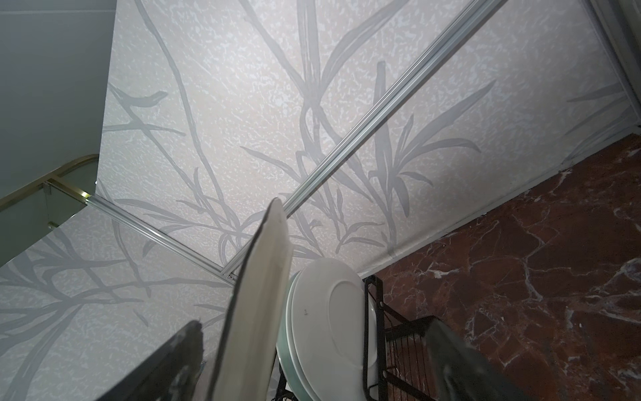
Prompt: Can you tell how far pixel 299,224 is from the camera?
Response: Approximately 30.6 inches.

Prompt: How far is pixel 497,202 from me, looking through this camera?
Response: Approximately 22.7 inches.

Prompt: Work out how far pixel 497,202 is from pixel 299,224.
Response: Approximately 22.1 inches.

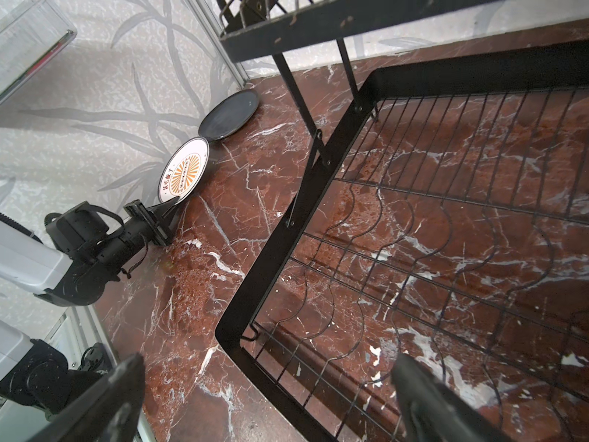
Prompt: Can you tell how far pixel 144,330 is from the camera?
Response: Approximately 16.5 inches.

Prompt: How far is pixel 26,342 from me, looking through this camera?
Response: Approximately 11.6 inches.

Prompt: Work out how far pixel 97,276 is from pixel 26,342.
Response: Approximately 4.4 inches.

